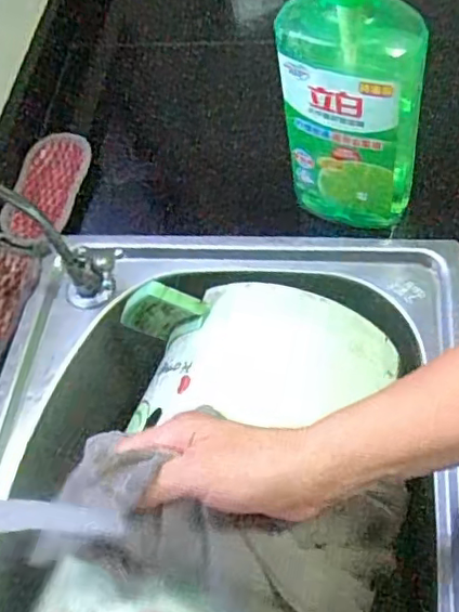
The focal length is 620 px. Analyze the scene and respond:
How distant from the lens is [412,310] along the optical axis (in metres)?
0.54

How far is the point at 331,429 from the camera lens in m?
0.32

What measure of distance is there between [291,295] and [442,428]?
23.6cm

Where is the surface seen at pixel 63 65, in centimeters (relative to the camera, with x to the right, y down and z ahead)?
(-17.8, -27.0, 73.0)

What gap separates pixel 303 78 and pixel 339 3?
0.07m

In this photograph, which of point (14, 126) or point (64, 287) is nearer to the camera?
point (64, 287)

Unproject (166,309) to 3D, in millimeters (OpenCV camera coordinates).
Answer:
(-48, 2, 544)

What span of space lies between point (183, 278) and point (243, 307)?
0.330 ft

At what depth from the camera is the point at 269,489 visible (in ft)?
1.03

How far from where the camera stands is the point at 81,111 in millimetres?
731

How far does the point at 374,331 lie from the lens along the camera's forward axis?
527 mm

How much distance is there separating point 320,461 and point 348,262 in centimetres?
29.6

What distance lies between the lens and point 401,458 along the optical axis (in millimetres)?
309

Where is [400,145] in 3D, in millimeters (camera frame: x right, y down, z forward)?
(143, -132, 493)

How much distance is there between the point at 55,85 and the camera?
0.73m

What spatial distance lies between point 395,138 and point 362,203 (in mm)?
90

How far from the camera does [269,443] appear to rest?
12.64 inches

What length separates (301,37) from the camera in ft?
1.45

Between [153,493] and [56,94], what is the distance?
541 mm
